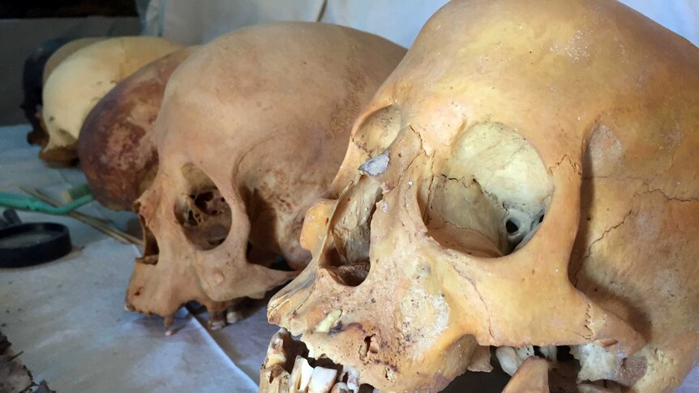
Q1. If you measured the small skull at column 248, row 159 with a tape, what would you get along its longest side?
(A) 17.5cm
(B) 30.3cm
A1. (A)

